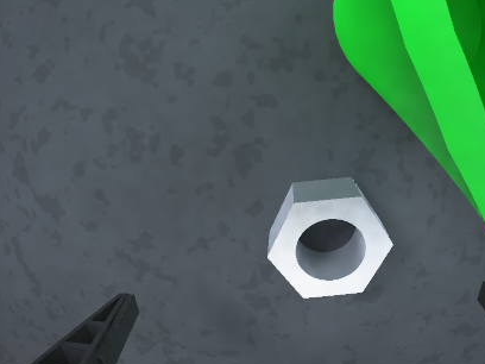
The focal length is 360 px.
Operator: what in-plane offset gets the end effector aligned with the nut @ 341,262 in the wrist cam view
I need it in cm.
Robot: right by 1.0 centimetres and up by 0.3 centimetres
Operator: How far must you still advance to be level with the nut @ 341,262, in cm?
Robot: about 1.7 centimetres
